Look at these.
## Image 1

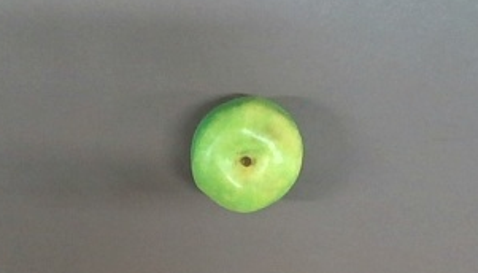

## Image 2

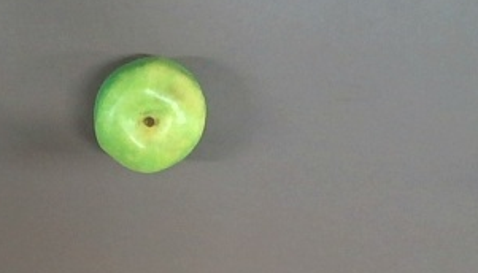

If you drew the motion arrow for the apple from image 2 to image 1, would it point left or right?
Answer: right
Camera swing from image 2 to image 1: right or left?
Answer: left
